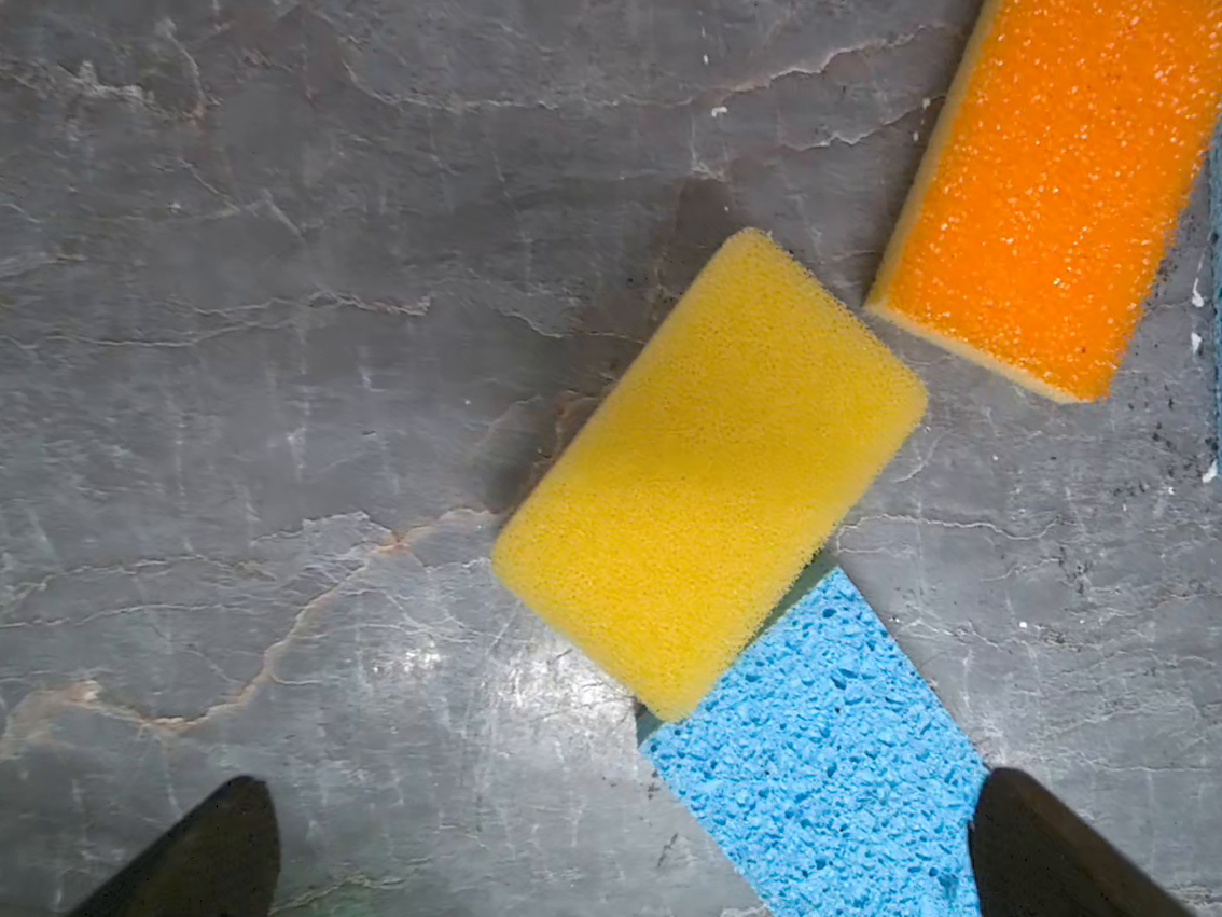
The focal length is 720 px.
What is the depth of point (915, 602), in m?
0.226
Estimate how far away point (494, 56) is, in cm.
21.0
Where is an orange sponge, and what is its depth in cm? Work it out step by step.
Pixel: (1114, 38)
Edge pixels: (948, 98), (1186, 199)
Apparent span = sqrt((1186 - 948)^2 + (199 - 98)^2) = 259 px
True span ≈ 7.2 cm
Depth = focal length * true span / apparent span = 720 * 7.2 / 259 = 20.0 cm
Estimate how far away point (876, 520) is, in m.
0.224
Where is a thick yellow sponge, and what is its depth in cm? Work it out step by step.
Pixel: (762, 411)
Edge pixels: (579, 646), (842, 305)
Apparent span = sqrt((842 - 579)^2 + (646 - 305)^2) = 431 px
True span ≈ 11.1 cm
Depth = focal length * true span / apparent span = 720 * 11.1 / 431 = 18.5 cm
